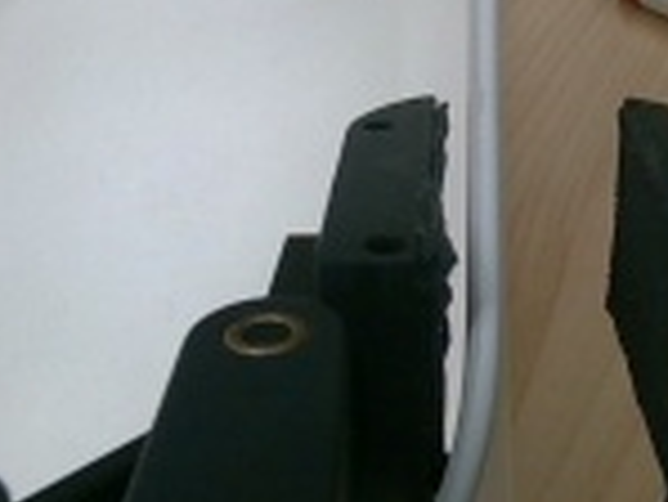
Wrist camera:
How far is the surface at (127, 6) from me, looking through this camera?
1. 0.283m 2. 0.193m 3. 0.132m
1. 0.283m

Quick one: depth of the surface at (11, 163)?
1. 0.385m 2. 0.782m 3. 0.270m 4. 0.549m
3. 0.270m

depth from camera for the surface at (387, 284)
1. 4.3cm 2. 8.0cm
2. 8.0cm

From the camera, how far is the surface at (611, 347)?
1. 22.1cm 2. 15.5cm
1. 22.1cm

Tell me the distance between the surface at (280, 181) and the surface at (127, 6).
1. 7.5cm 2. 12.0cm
1. 7.5cm

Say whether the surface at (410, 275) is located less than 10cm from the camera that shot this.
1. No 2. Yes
2. Yes

